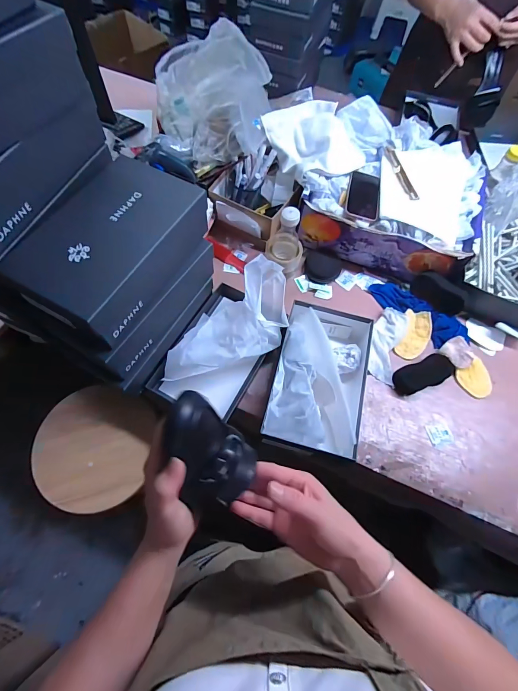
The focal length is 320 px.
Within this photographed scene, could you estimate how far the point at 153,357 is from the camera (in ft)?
2.099

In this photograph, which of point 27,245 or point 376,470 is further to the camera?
point 376,470

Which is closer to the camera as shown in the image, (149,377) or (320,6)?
(149,377)

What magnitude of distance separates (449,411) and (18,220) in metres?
0.878

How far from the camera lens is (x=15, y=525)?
3.686ft

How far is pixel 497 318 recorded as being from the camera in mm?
776

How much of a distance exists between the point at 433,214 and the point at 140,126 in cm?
92.7

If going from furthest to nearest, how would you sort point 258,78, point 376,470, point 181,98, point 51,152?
1. point 181,98
2. point 258,78
3. point 376,470
4. point 51,152

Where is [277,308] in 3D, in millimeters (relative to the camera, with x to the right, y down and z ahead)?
(41, -82, 718)

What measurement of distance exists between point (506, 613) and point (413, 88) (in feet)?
4.782

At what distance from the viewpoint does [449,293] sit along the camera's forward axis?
29.46 inches

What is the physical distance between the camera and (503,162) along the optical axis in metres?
0.819

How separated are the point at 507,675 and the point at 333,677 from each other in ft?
0.565

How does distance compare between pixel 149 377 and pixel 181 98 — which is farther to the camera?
pixel 181 98

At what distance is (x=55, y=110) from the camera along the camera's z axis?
1.506 ft

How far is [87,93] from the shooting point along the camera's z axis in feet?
1.608

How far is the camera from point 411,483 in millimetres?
646

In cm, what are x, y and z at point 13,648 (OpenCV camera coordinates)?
(-67.4, 83.0, 87.6)

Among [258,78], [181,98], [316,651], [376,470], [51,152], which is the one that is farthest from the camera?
[181,98]

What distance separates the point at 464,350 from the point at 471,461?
0.237 metres

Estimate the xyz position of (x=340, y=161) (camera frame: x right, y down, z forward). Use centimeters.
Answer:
(19.7, -44.5, 77.8)

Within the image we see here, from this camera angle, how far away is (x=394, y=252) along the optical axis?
2.491 feet

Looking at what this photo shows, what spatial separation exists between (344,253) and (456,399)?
16.97 inches
